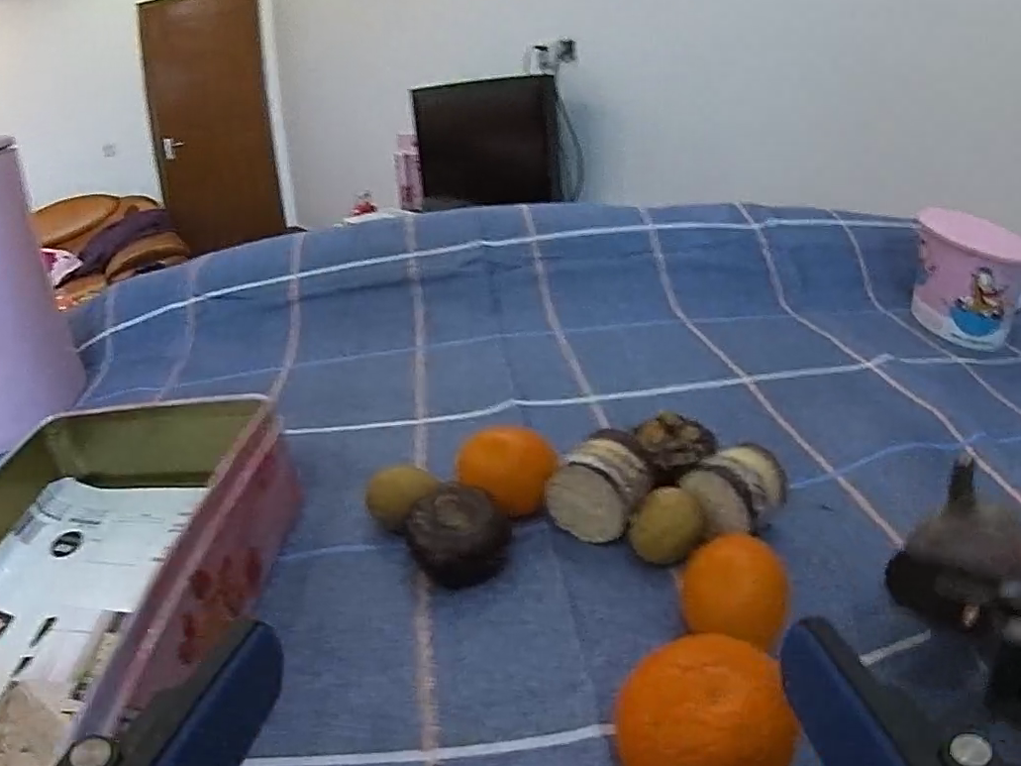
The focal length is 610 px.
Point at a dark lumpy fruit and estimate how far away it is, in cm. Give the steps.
Pixel: (455, 531)
Edges: (422, 496), (494, 575)
Apparent size = √((494 - 422)² + (575 - 496)²) = 107 px
True size ≈ 3.7 cm
Depth = focal length · true size / apparent size = 610 · 3.7 / 107 = 21.1 cm
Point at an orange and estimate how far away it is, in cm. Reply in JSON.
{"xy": [707, 732], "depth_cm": 11.9}
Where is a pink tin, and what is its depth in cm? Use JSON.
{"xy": [971, 284], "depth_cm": 33.4}
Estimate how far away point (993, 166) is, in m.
0.75
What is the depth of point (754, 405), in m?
0.30
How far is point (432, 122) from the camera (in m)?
1.85
